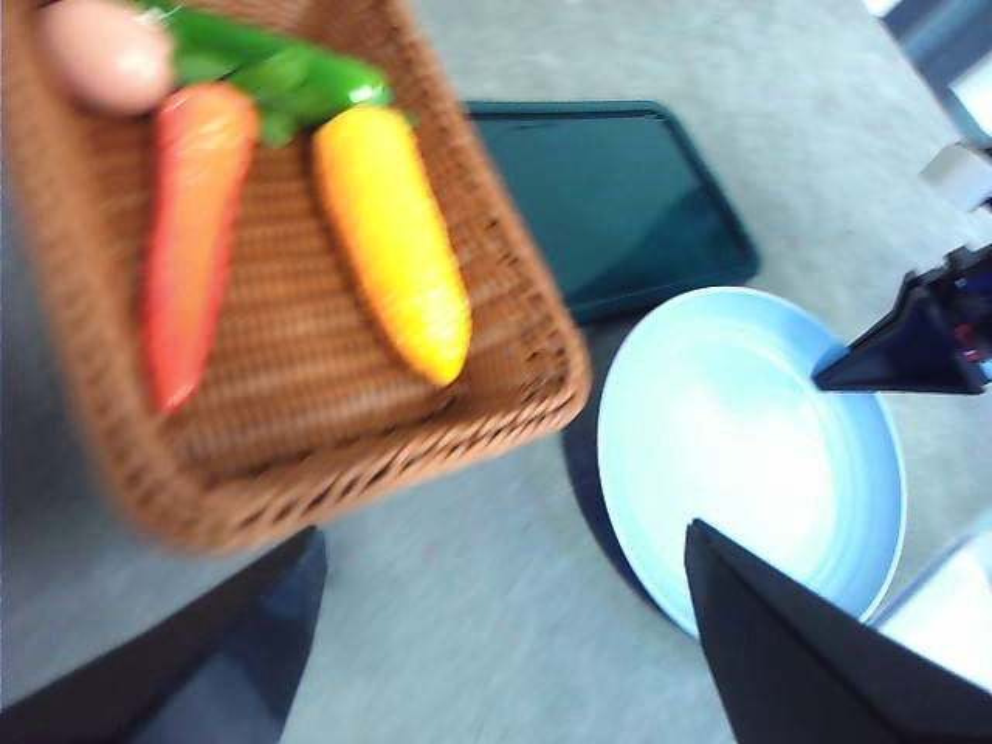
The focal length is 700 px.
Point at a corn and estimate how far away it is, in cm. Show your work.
Position in the image: (394, 242)
Edges: (348, 110), (443, 384)
Apparent span = √((443 - 348)² + (384 - 110)²) = 290 px
Physical span ≈ 13.8 cm
Distance = focal length · physical span / apparent span = 700 · 13.8 / 290 = 33.3 cm
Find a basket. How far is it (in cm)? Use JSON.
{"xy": [527, 332], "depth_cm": 33.2}
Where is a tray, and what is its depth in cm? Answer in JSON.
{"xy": [613, 192], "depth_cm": 49.6}
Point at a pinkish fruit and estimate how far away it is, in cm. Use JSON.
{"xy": [106, 53], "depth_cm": 29.6}
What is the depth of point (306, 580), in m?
0.111
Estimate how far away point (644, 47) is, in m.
0.620
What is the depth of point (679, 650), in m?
0.358
